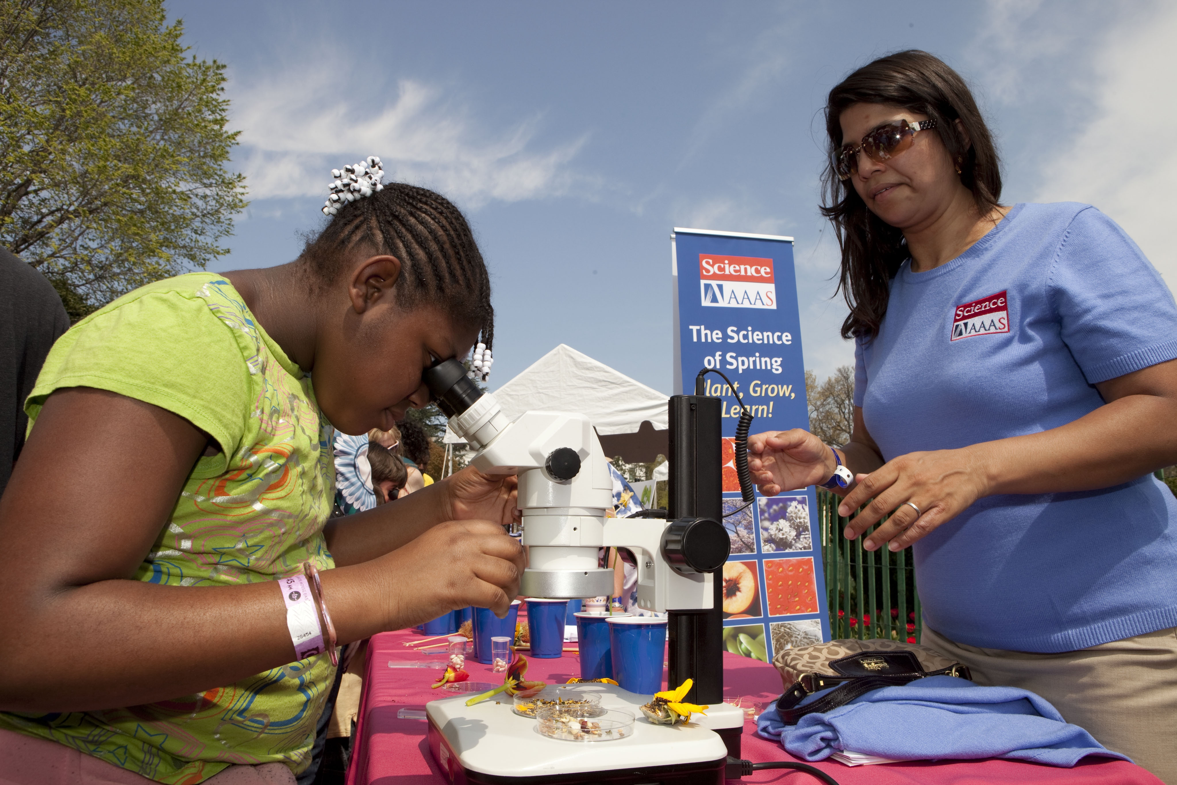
1. From the camera, how far is the paper wristband at column 301, row 617?
57.4 centimeters from the camera.
2. How far off is the coiled black cable from whoever took this picture?
Maybe 78.9 centimeters.
3. The sunglasses at column 879, row 145 or the brown handbag at column 852, row 672: which one is farther away from the camera?
It would be the sunglasses.
4. What's the distance between point column 963, row 214 and the sunglasses at column 879, row 145?
Roughly 13.0 centimeters.
5. the camera and the pink bracelet at column 324, row 608 more than 81 centimeters apart?
No
